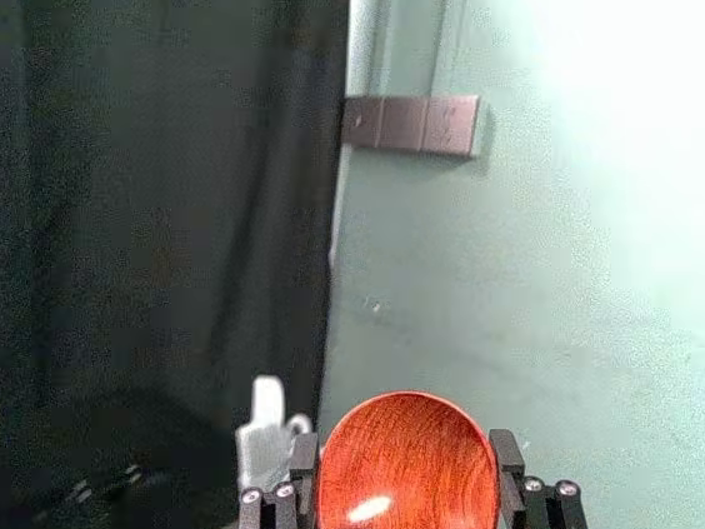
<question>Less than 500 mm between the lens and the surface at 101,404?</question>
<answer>No.</answer>
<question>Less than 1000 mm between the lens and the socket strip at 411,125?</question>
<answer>Yes.</answer>
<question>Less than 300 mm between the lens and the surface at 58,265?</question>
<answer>No.</answer>
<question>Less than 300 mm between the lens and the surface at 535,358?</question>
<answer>No.</answer>
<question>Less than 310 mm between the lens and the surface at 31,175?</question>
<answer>No.</answer>
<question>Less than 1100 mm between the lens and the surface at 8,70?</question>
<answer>Yes.</answer>
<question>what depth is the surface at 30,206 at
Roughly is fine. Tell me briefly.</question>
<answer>From the lens, the surface at 30,206 is about 675 mm away.</answer>
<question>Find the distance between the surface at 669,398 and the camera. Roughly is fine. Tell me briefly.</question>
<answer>The z-distance from the camera to the surface at 669,398 is 639 mm.</answer>
